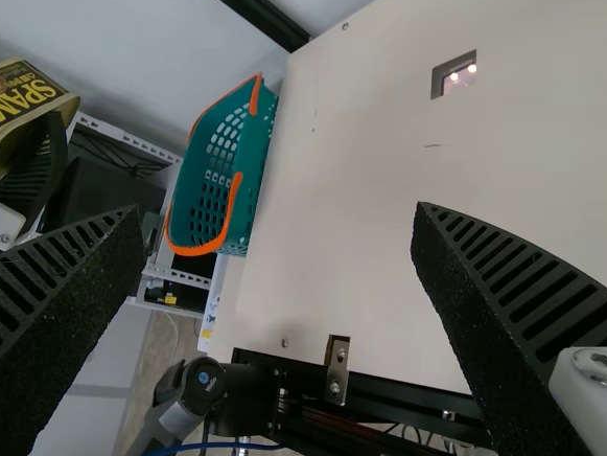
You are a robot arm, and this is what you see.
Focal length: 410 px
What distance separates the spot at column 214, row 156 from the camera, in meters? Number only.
1.01
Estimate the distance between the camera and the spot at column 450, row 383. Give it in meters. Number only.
0.41
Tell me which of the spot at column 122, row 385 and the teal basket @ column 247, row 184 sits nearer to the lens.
teal basket @ column 247, row 184
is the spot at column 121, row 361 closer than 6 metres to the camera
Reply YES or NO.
YES.
